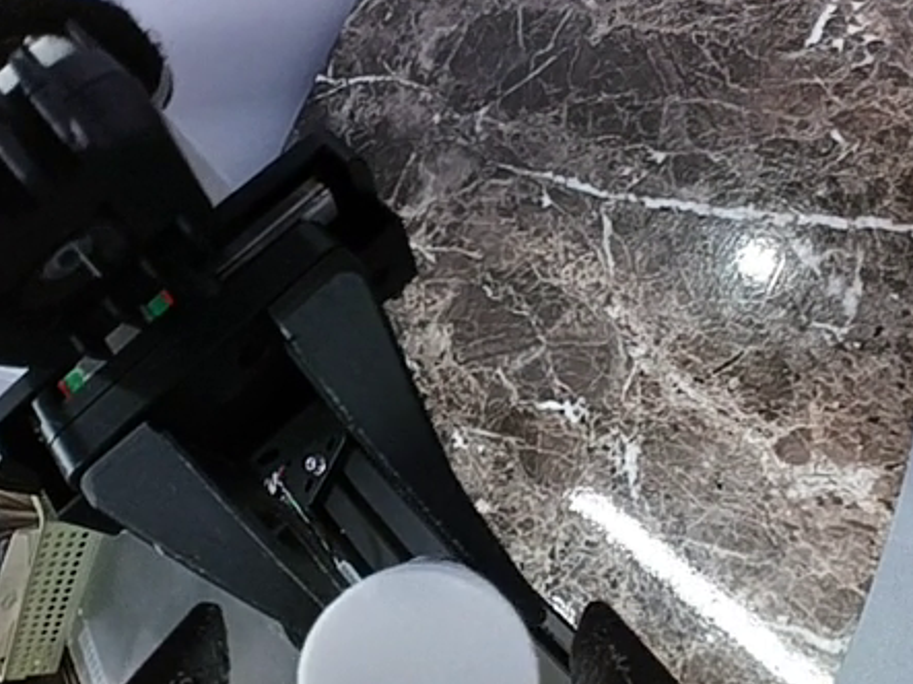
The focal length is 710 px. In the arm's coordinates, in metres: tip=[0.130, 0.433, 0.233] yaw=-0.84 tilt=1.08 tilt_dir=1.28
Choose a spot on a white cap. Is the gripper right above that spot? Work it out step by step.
White cap: pixel (419, 670)
Going straight down, the gripper lands at: (790, 563)
Error right in the image ≈ 0.028 m, ignoring height (the point only appears left of the landing spot because of the viewpoint)
Error up in the image ≈ 0.001 m
Image right, in the arm's axes = (cos(yaw), sin(yaw)) = (cos(-0.84), sin(-0.84)) = (0.667, -0.745)
Image up, in the arm's axes = (-sin(yaw), cos(yaw)) = (0.745, 0.667)
Move = error right × image right + error up × image up = 0.028 × (0.667, -0.745) + 0.001 × (0.745, 0.667) = (0.019, -0.020) m
Goal = tip + move = (0.130, 0.433) + (0.019, -0.020) = (0.149, 0.413) m
Length of the move = √(0.019² + (-0.020)²) = 0.028 m
Lined up (within 0.02 m)? 0.028 ≥ 0.02, so no
